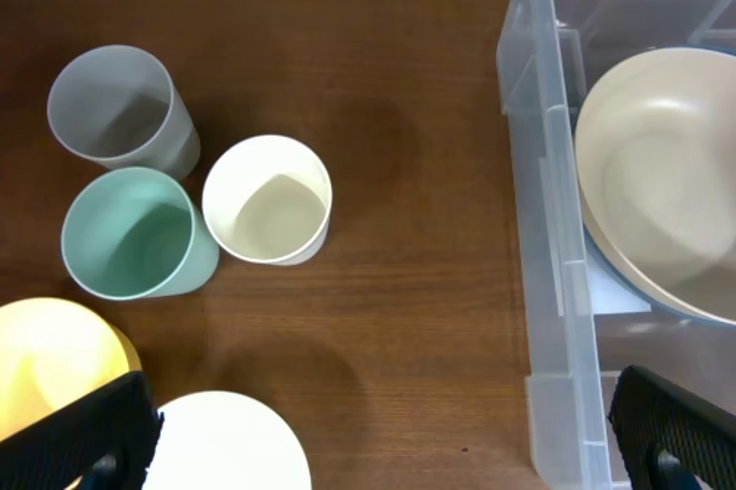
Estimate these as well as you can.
> Turning the photo upside down by spinning it 180 degrees, on which side would the yellow bowl at (40, 352) appear, right or left?
Options: left | right
right
> Poking the green cup so it moves toward the image's vertical centre line: left or right side?
Options: right | left
left
